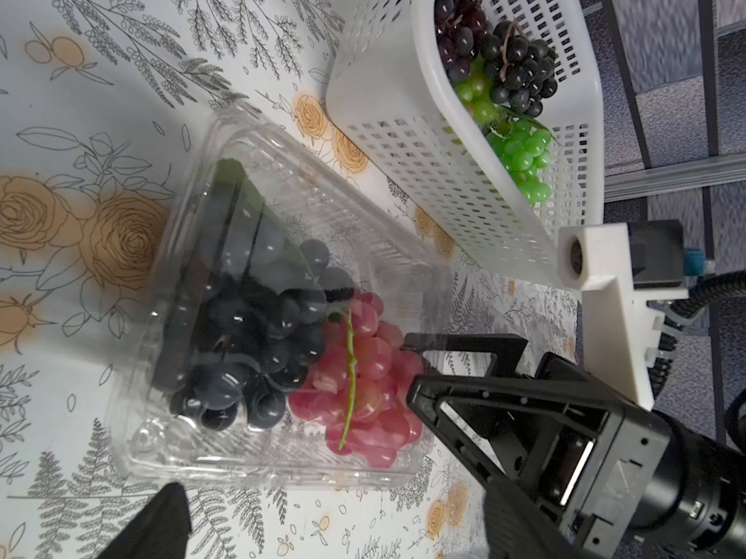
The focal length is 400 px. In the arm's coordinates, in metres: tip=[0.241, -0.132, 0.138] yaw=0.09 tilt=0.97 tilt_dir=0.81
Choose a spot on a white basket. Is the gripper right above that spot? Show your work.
White basket: at (394, 106)
Where the gripper would land: (331, 496)
Offset right in the picture ≈ 0.107 m
Offset up in the picture ≈ 0.149 m
Picture right, in the arm's axes = (cos(yaw), sin(yaw)) = (cos(0.09), sin(0.09)) = (0.996, 0.090)
Picture up, in the arm's axes = (-sin(yaw), cos(yaw)) = (-0.090, 0.996)
Move = offset right × picture right + offset up × picture up = 0.107 × (0.996, 0.090) + 0.149 × (-0.090, 0.996) = (0.093, 0.158) m
Goal = tip + move = (0.241, -0.132) + (0.093, 0.158) = (0.334, 0.026) m
Length of the move = √(0.093² + 0.158²) = 0.183 m
Lined up (within 0.02 m)? 0.183 ≥ 0.02, so no
